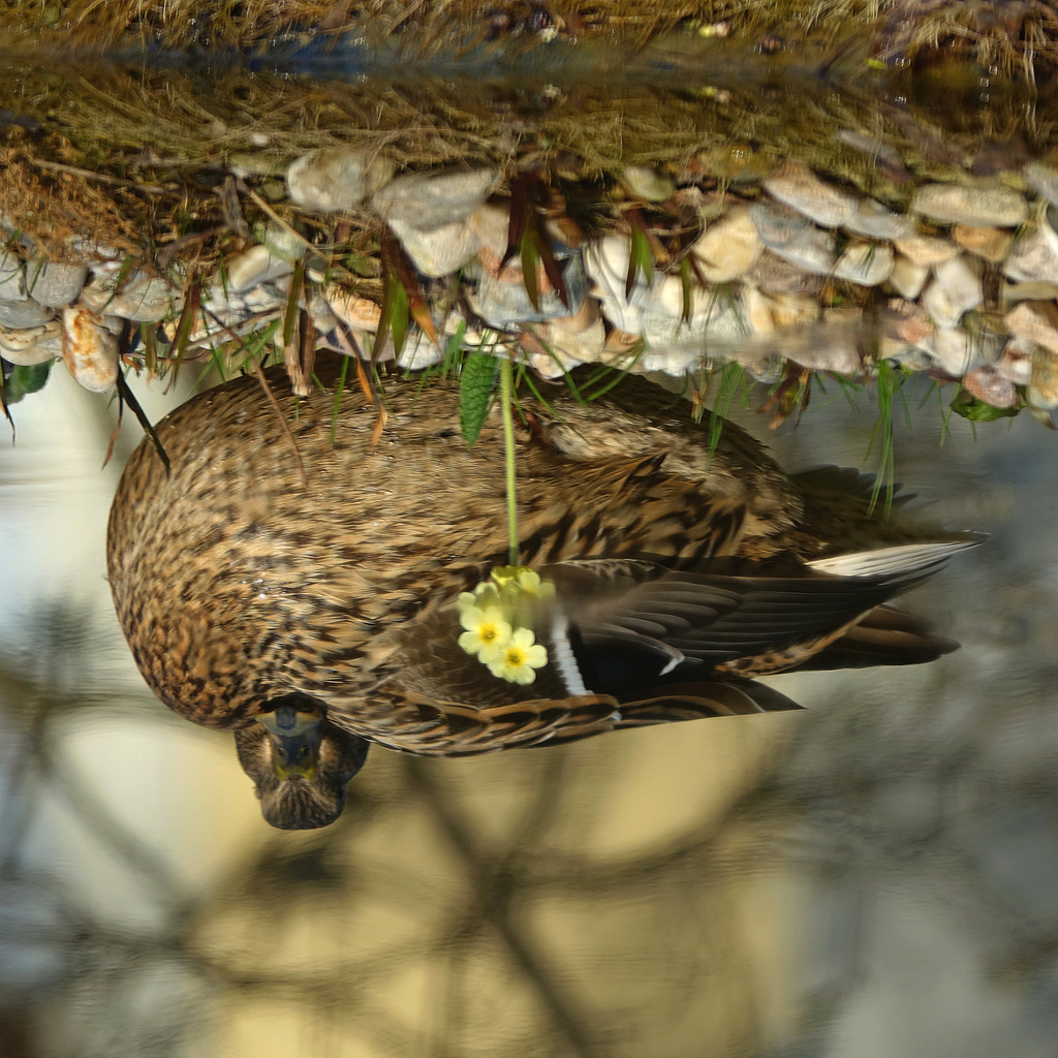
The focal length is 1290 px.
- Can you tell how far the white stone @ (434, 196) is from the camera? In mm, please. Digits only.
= 526
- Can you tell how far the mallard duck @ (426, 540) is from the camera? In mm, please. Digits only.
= 570
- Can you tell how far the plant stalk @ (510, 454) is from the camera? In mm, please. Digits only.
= 568
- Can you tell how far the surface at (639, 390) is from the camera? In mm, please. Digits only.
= 574
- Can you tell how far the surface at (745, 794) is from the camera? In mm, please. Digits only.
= 605
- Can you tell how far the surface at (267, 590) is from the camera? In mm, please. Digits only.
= 577
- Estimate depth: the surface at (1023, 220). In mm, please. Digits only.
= 504
